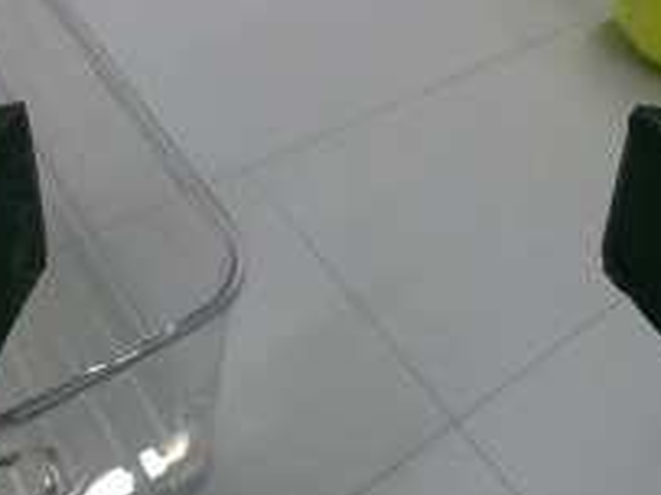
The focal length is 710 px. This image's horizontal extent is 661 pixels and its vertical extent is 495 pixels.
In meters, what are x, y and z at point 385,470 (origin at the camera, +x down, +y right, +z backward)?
(0.050, 0.012, -0.162)

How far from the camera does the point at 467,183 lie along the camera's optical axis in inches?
8.60

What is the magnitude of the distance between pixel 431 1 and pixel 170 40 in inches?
4.10

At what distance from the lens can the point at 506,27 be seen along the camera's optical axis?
270 mm

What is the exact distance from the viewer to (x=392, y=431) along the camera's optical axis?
0.552 feet

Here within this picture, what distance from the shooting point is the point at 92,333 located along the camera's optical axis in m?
0.17

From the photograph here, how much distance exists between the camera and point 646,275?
0.10 m

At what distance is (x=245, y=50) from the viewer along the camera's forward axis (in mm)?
239

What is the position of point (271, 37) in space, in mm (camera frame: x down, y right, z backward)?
(-74, -21, -245)

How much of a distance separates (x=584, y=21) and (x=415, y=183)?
123 millimetres

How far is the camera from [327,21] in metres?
0.26

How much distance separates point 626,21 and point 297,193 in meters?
0.14

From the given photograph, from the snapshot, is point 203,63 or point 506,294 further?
point 203,63

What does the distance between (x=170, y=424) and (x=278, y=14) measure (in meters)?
0.16

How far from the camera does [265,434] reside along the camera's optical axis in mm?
162

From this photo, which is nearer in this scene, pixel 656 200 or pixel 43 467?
pixel 656 200

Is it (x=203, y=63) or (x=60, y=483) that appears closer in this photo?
(x=60, y=483)
